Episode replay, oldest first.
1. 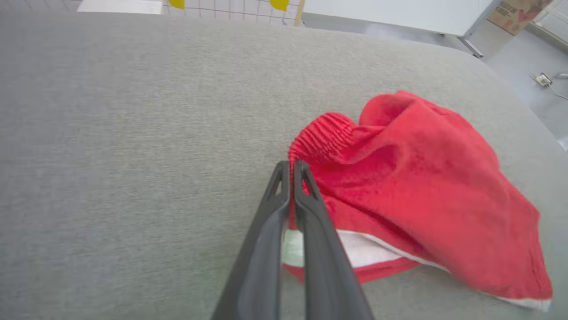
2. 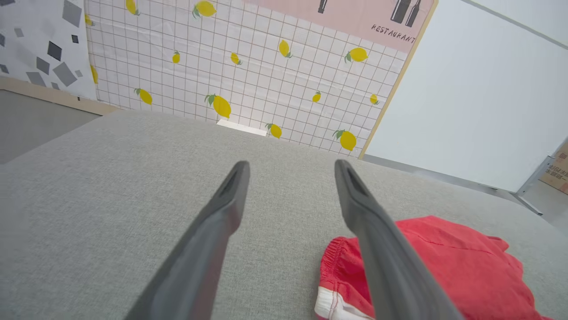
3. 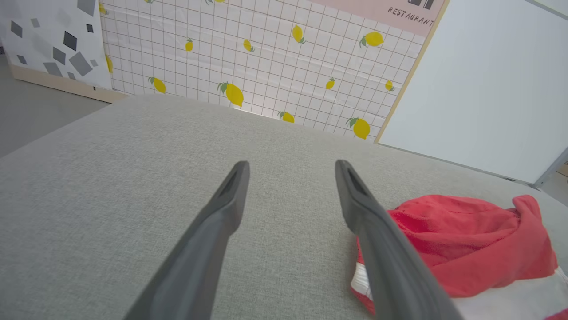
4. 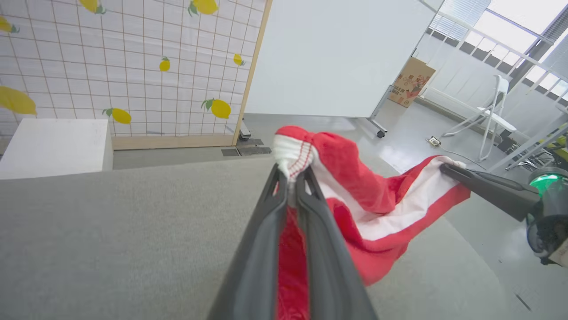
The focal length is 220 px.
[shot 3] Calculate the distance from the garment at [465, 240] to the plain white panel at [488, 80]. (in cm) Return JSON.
{"estimate_cm": 118.6}
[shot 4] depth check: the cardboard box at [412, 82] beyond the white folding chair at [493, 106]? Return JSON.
{"estimate": true}
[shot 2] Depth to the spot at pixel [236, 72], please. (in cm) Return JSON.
{"estimate_cm": 86.2}
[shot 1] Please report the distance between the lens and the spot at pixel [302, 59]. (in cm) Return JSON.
{"estimate_cm": 28.4}
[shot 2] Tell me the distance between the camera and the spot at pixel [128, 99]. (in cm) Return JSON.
{"estimate_cm": 93.9}
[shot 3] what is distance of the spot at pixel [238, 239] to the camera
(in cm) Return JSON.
{"estimate_cm": 20.3}
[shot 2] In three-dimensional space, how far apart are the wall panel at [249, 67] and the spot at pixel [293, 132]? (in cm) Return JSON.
{"estimate_cm": 33.1}
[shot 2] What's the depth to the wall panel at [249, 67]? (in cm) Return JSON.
{"estimate_cm": 85.0}
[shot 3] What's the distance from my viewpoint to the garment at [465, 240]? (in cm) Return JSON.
{"estimate_cm": 18.8}
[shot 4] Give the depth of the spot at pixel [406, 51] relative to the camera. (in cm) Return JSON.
{"estimate_cm": 138.6}
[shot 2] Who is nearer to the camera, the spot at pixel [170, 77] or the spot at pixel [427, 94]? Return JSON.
{"estimate": "spot at pixel [170, 77]"}
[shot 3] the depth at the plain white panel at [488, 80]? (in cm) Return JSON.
{"estimate_cm": 96.8}
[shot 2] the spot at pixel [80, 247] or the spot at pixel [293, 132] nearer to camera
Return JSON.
{"estimate": "spot at pixel [80, 247]"}
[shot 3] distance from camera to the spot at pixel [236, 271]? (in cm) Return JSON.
{"estimate_cm": 18.1}
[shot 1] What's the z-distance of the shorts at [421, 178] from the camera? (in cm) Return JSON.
{"estimate_cm": 15.5}
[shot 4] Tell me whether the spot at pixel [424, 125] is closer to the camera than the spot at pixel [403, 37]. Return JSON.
{"estimate": false}
